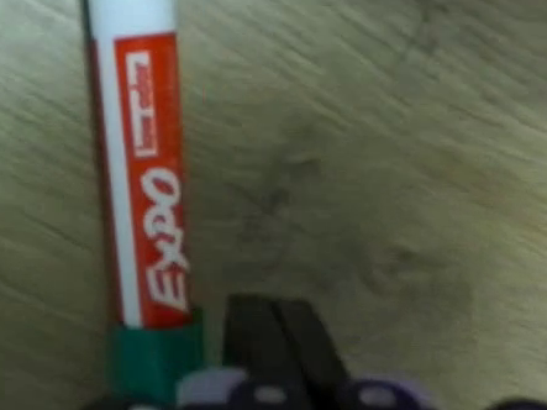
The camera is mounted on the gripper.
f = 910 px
(1) Next, the distance between the red label located at (x=157, y=198) and the spot at (x=326, y=193). Give it in centimeters. Number only.
Solution: 4.7
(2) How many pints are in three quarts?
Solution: There are six pints in three quarts.
(3) depth check: the spot at (x=469, y=316) beyond the spot at (x=70, y=61)? Answer yes or no.
Solution: yes
(4) Estimate the distance between the camera and the spot at (x=154, y=96). Give it in centimeters. Number only.
Solution: 19.2
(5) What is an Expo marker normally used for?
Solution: It is normally used for writing on whiteboards.
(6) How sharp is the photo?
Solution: Somewhat blurry and grainy.
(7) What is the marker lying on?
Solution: The marker is lying on a wood-grained surface.
